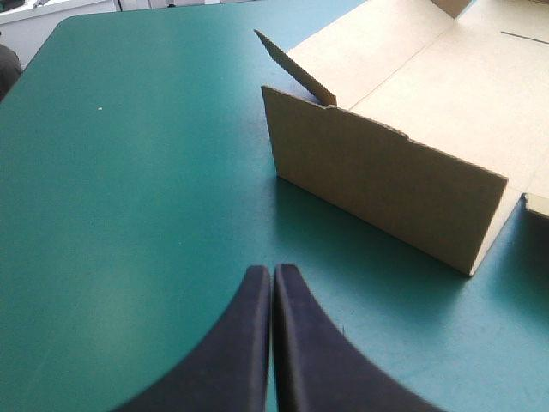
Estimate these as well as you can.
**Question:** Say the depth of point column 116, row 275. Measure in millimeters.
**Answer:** approx. 318 mm

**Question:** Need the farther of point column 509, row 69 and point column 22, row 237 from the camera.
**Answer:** point column 509, row 69

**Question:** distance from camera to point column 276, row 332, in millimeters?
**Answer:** approx. 99 mm

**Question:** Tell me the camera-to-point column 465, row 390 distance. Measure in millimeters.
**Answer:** approx. 245 mm

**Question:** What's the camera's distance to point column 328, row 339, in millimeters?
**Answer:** approx. 80 mm

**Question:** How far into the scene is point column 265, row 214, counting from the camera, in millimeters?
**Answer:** approx. 354 mm

